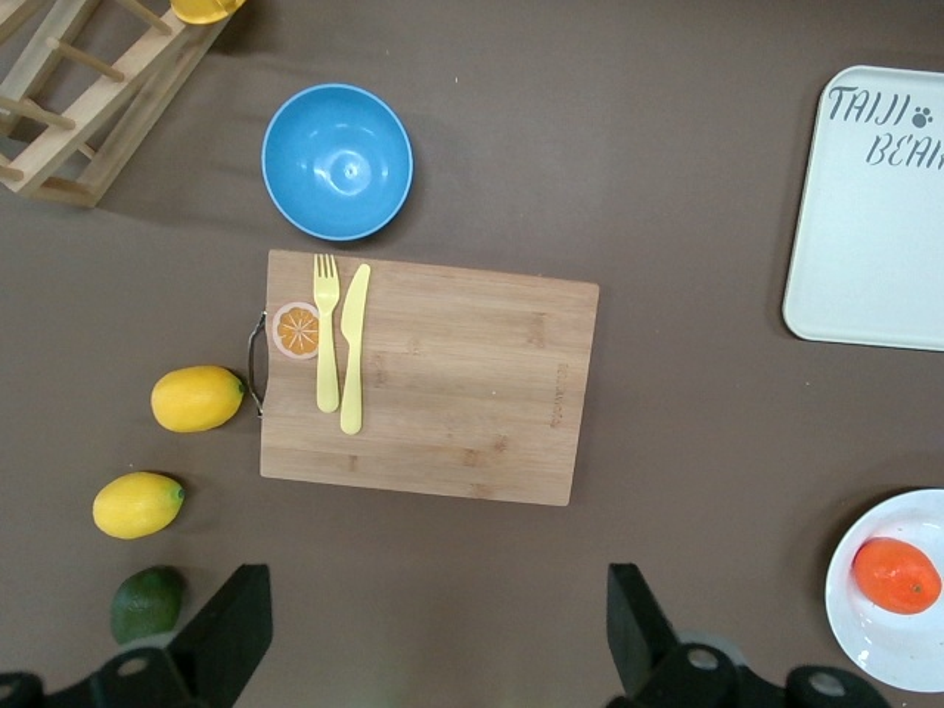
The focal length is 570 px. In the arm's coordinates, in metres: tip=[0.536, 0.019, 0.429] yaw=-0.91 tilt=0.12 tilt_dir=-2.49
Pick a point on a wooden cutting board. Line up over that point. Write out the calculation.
Wooden cutting board: at (477, 354)
Where the gripper would land: (467, 334)
Offset right in the image ≈ 0.010 m
Offset up in the image ≈ -0.020 m
Image right, in the arm's axes = (cos(yaw), sin(yaw)) = (cos(-0.91), sin(-0.91)) = (0.614, -0.790)
Image up, in the arm's axes = (-sin(yaw), cos(yaw)) = (0.790, 0.614)
Move = offset right × image right + offset up × image up = 0.010 × (0.614, -0.790) + (-0.020) × (0.790, 0.614) = (-0.010, -0.020) m
Goal = tip + move = (0.536, 0.019) + (-0.010, -0.020) = (0.526, -0.001) m
Length of the move = √((-0.010)² + (-0.020)²) = 0.022 m
Already lined up (within 0.02 m)? 0.022 ≥ 0.02, so no
